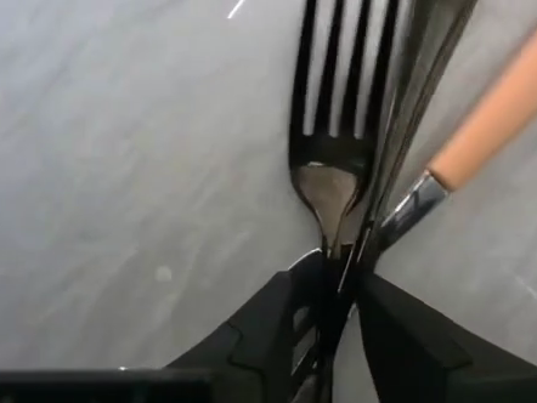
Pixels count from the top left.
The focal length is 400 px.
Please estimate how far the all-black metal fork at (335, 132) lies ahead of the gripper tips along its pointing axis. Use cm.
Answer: The all-black metal fork at (335, 132) is 0.9 cm ahead.
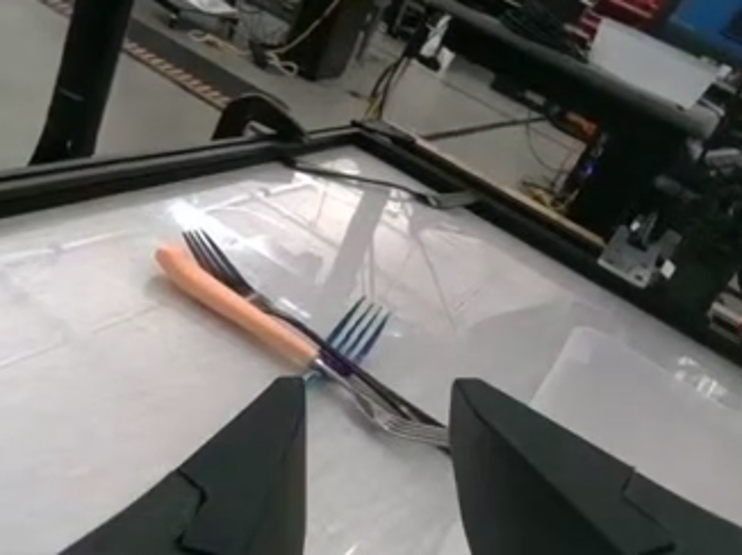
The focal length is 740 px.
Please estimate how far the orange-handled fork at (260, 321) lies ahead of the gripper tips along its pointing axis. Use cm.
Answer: The orange-handled fork at (260, 321) is 27.8 cm ahead.
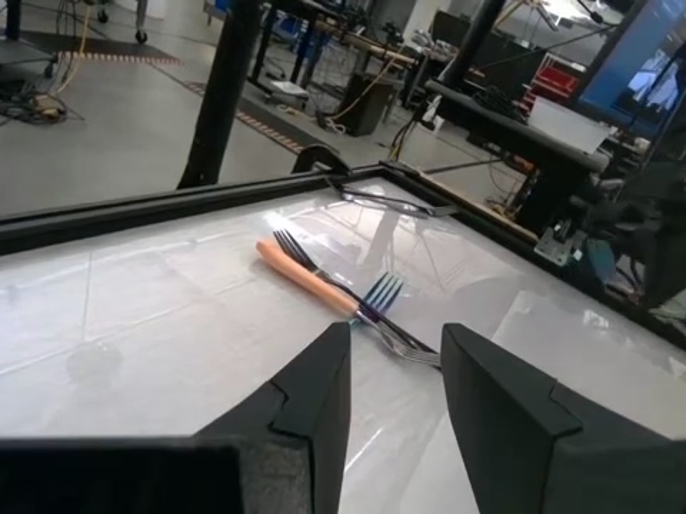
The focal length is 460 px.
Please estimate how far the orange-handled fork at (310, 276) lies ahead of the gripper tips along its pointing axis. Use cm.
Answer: The orange-handled fork at (310, 276) is 28.6 cm ahead.
